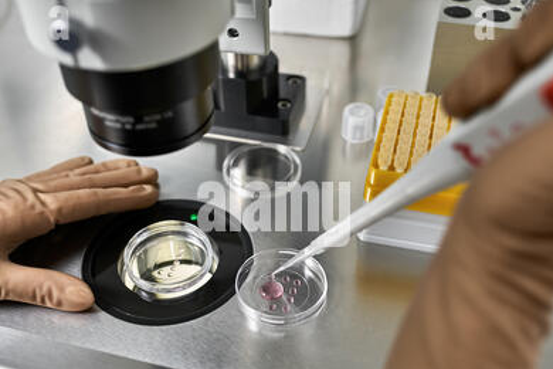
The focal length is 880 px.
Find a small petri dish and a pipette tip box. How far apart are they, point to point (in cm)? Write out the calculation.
Small petri dish: at (168, 260), depth ~ 51.2 cm
Pipette tip box: at (397, 159), depth ~ 49.1 cm
Gap in the image plane ~ 14.2 cm
Depth gap = 51.2 - 49.1 = 2.1 cm
Distance = sqrt(gap in the image plane**2 + depth gap**2) = sqrt(14.2**2 + 2.1**2) = 14.4 cm
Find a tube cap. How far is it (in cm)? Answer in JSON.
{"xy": [358, 122], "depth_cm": 56.4}
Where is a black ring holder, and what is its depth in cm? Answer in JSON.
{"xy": [172, 307], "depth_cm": 48.3}
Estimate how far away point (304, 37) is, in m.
0.662
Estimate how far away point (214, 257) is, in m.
0.507
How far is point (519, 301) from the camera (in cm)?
34.2
